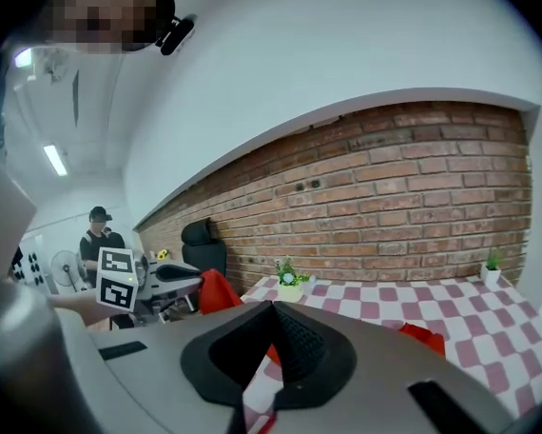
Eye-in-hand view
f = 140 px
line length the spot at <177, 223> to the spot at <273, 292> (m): 1.28
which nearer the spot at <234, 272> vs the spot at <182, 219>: spot at <234, 272>
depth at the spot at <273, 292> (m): 0.61
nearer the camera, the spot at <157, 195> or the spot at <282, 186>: spot at <282, 186>
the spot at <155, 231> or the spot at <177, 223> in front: spot at <177, 223>
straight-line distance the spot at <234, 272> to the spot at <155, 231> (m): 1.88
